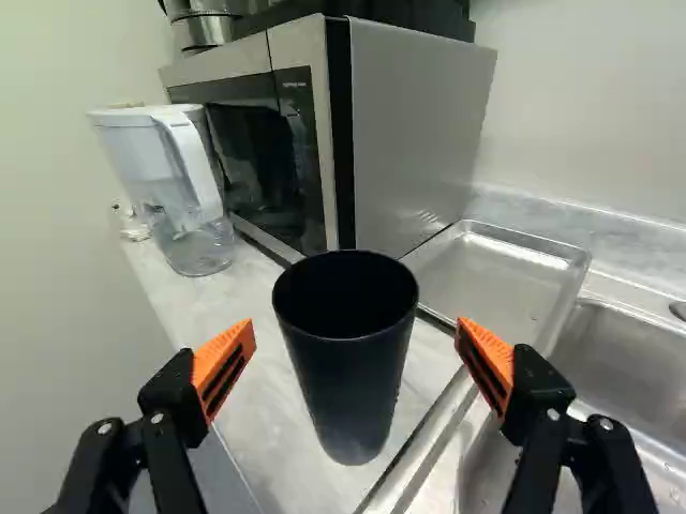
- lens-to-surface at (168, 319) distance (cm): 38
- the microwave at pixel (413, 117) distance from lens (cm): 32
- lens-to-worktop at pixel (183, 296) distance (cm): 42
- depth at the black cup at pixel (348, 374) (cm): 14
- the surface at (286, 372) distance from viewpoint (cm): 30
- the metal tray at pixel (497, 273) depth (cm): 45
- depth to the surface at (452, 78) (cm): 34
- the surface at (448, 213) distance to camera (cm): 51
